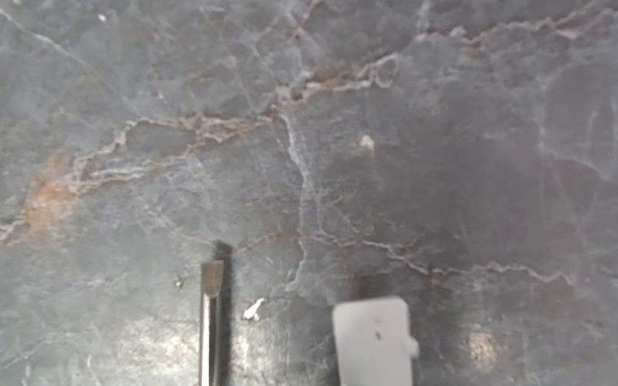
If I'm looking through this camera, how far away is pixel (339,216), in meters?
The depth is 0.097 m.
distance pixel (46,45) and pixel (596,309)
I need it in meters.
Close to 0.140 m.
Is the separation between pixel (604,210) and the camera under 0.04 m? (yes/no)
No
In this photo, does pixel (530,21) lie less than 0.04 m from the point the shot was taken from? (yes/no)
No
